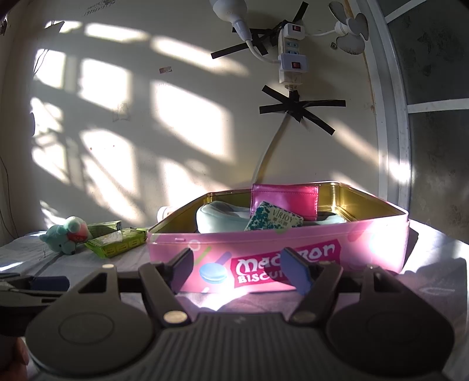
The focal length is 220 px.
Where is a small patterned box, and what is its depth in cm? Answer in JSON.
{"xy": [267, 216], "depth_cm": 25.2}
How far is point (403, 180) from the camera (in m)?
0.471
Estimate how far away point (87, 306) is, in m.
0.052
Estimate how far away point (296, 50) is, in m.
0.415
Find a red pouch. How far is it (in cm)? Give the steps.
Pixel: (298, 199)
Opposite edges: (251, 199), (317, 203)
Apparent size = sqrt((317 - 251)^2 + (203 - 199)^2) = 66 px
Real size: about 9.6 cm
Distance = focal length * real size / apparent size = 220 * 9.6 / 66 = 32.0 cm
